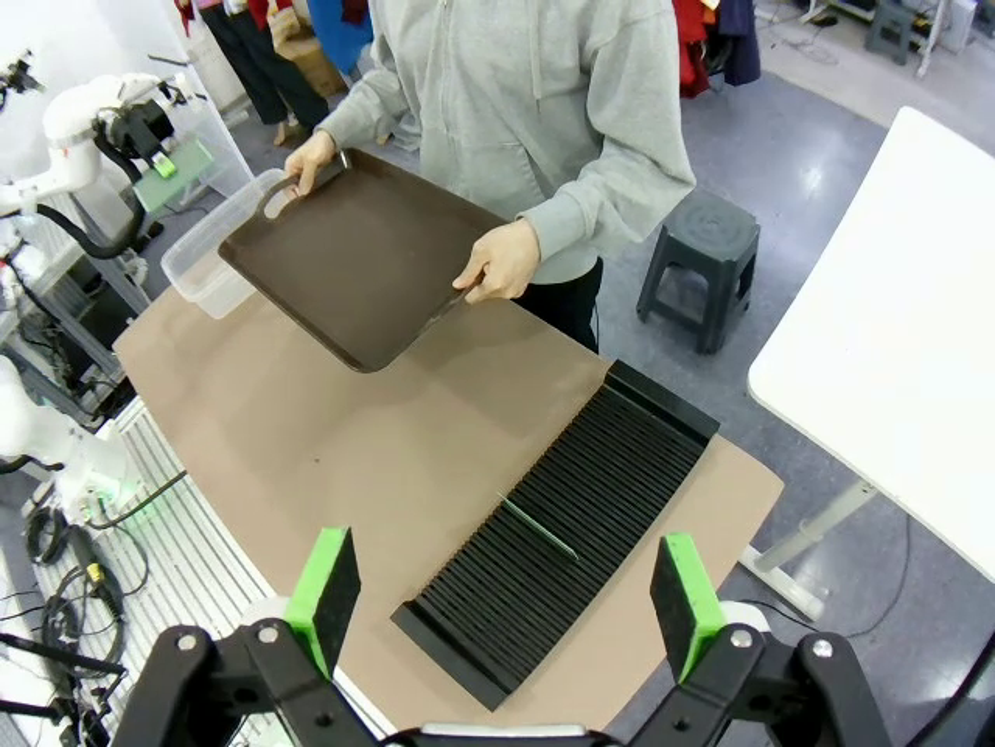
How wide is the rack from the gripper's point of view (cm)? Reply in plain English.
Looks like 17.7 cm.
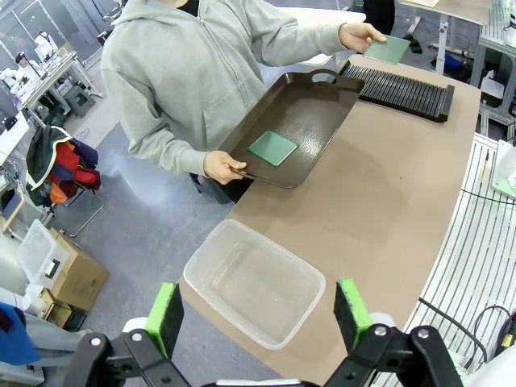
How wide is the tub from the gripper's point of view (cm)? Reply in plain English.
Looks like 21.6 cm.
